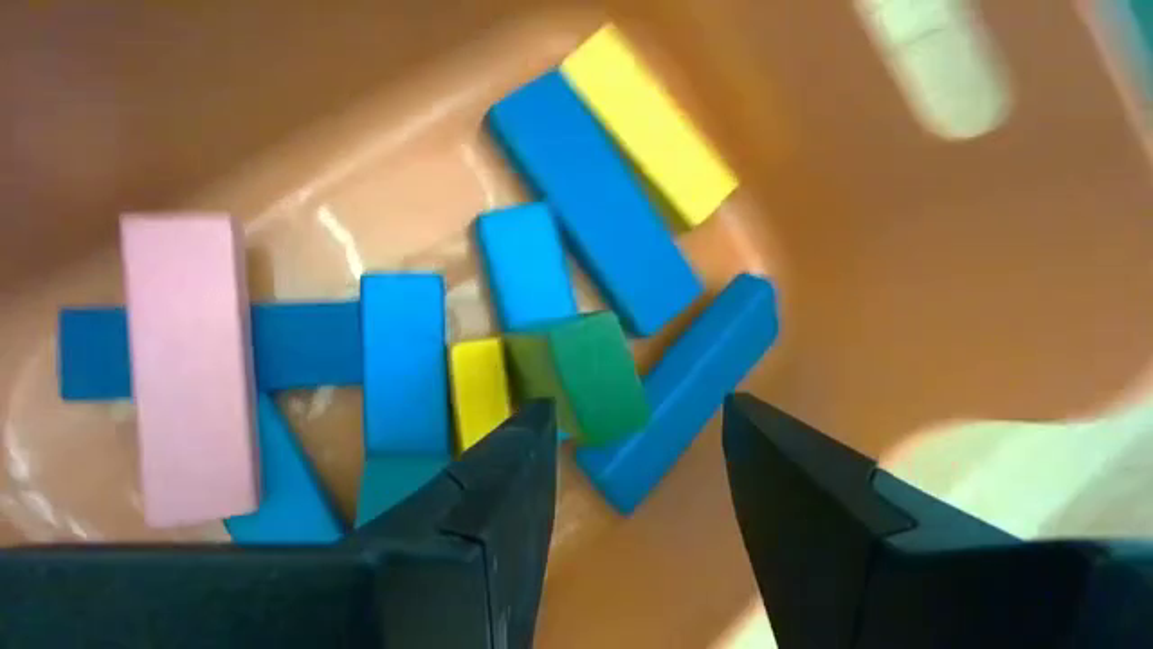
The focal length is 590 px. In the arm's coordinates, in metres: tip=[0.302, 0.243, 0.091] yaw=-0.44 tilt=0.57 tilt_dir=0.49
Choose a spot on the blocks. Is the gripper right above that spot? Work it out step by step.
Blocks: at (539, 343)
Where the gripper would land: (590, 425)
Gap right in the image ≈ -0.009 m
Gap up in the image ≈ 0.019 m
Image right, in the arm's axes = (cos(yaw), sin(yaw)) = (cos(-0.44), sin(-0.44)) = (0.905, -0.426)
Image up, in the arm's axes = (-sin(yaw), cos(yaw)) = (0.426, 0.905)
Move = gap right × image right + gap up × image up = -0.009 × (0.905, -0.426) + 0.019 × (0.426, 0.905) = (0.000, 0.021) m
New position = tip + move = (0.302, 0.243) + (0.000, 0.021) = (0.302, 0.264) m
Length of the move = √(0.000² + 0.021²) = 0.021 m
Lined up (within 0.02 m)? 0.021 ≥ 0.02, so no
